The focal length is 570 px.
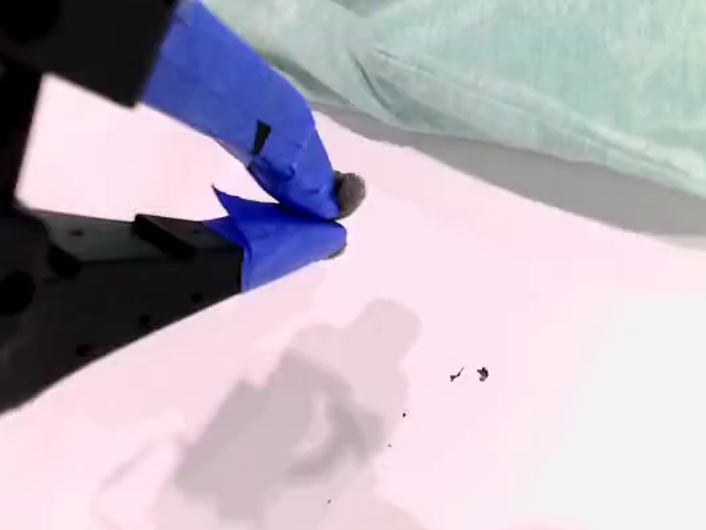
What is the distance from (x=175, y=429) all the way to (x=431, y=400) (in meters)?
0.08

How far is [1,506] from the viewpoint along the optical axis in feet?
0.63

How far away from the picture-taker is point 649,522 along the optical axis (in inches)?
4.52

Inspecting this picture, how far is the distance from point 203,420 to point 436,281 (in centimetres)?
8.0

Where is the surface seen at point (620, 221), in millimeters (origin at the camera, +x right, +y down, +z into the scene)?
(63, -11, 131)

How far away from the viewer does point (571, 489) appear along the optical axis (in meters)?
0.12

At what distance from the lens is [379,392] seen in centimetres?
14.7

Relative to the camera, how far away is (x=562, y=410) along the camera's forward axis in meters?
0.13

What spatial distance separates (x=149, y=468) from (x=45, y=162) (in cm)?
13.6

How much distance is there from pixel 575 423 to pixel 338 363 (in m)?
0.06

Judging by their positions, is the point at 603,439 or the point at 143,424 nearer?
the point at 603,439

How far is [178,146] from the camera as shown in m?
0.20

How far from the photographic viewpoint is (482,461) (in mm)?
132

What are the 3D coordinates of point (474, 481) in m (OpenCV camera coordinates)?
(0.028, 0.054, 0.132)

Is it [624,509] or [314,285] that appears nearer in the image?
[624,509]

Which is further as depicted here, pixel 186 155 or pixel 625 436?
pixel 186 155

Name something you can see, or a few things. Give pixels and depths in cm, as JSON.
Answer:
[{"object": "tabletop", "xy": [572, 445], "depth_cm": 12.5}]

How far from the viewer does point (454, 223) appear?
150 millimetres
